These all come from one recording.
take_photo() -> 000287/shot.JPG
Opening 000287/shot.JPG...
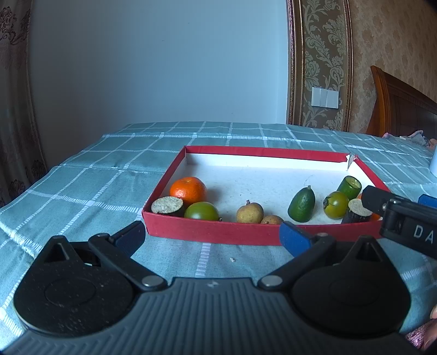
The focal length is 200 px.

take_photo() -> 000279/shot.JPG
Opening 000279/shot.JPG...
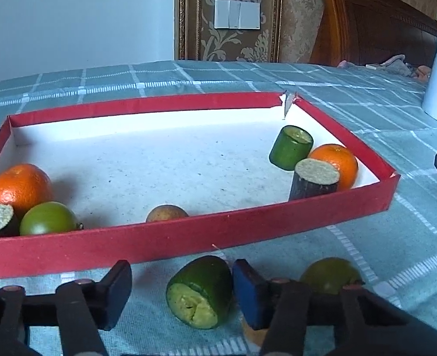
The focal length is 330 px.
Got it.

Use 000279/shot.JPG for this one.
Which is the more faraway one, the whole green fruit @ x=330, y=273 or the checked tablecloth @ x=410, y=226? My answer is the checked tablecloth.
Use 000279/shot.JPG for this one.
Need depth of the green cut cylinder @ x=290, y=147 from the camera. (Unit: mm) Around 275 millimeters.
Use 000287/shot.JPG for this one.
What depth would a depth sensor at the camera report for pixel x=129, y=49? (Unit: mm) 696 millimeters.
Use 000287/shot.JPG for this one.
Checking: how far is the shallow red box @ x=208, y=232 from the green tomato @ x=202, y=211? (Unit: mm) They're about 21 millimeters apart.
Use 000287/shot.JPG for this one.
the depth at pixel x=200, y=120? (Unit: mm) Roughly 867 millimeters.
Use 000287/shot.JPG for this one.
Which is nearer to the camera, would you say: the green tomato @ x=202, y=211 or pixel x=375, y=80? The green tomato @ x=202, y=211.
